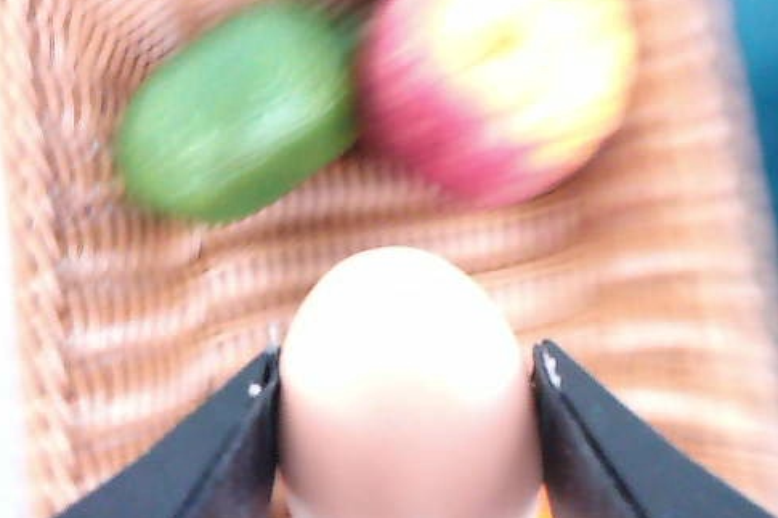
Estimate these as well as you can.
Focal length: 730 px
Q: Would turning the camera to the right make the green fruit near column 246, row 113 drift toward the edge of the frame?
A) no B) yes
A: B
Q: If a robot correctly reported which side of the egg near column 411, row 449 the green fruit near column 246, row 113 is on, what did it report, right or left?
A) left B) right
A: A
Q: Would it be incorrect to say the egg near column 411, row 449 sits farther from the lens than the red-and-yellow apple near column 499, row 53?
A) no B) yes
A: B
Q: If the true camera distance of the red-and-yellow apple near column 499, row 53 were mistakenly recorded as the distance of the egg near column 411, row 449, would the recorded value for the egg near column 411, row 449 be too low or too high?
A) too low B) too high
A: B
